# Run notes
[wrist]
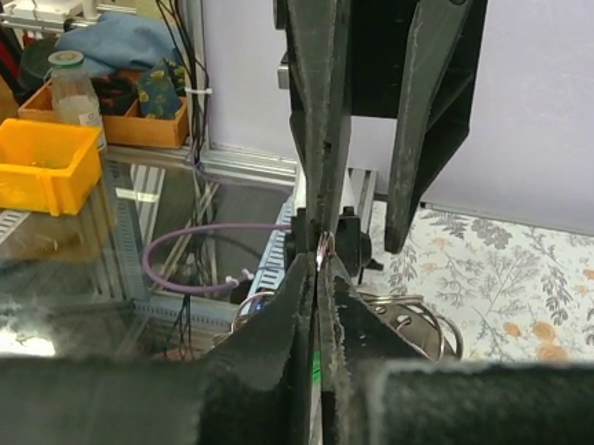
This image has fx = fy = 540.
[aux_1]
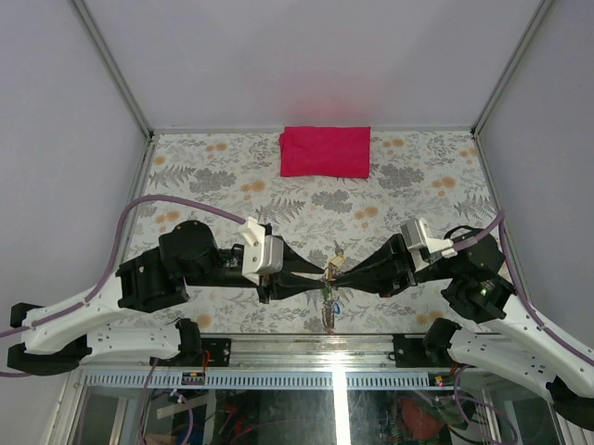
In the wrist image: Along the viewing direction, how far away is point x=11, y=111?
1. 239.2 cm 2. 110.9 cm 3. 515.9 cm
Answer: 1.
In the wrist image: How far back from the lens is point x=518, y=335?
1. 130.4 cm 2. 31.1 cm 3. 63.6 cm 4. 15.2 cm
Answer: 3.
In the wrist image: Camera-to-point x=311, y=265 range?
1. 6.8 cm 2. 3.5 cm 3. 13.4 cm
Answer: 3.
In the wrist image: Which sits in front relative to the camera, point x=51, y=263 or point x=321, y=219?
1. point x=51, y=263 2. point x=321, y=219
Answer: 2.
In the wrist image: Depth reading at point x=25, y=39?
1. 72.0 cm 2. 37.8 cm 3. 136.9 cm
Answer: 3.
